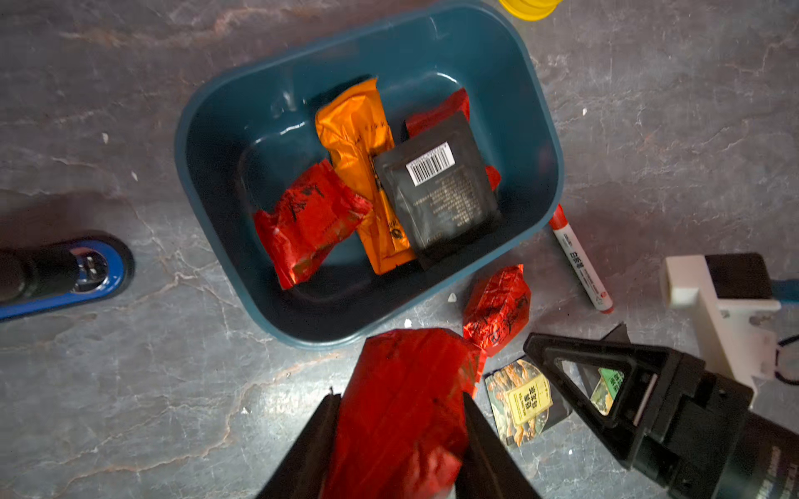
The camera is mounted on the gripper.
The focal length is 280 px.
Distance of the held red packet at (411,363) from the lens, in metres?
~0.084 m.

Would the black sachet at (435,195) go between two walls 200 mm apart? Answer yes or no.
Yes.

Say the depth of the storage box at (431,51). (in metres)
~0.225 m.

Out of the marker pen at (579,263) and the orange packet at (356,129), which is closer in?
The orange packet.

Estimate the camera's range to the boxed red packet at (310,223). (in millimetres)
~190 mm.

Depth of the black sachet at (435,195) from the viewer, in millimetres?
~213 mm.

